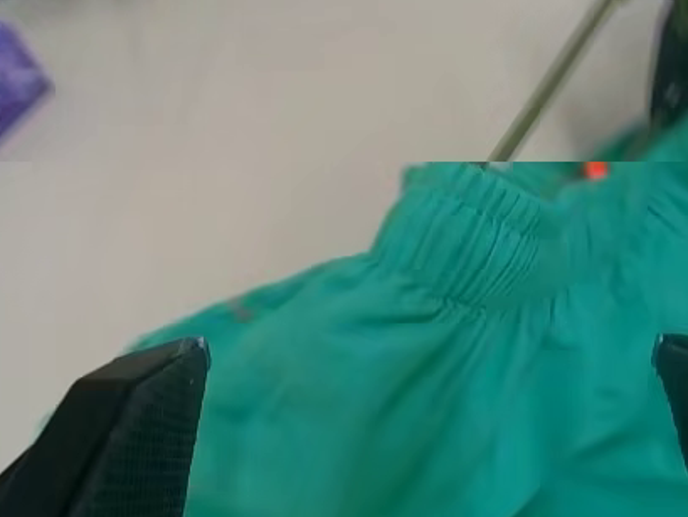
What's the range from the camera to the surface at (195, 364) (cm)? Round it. 10
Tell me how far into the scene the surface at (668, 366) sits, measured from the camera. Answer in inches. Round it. 4
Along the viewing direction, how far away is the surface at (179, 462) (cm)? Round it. 9
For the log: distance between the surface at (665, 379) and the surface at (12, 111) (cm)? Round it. 54
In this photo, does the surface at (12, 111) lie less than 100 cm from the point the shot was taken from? Yep
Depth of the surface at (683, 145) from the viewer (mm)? 287
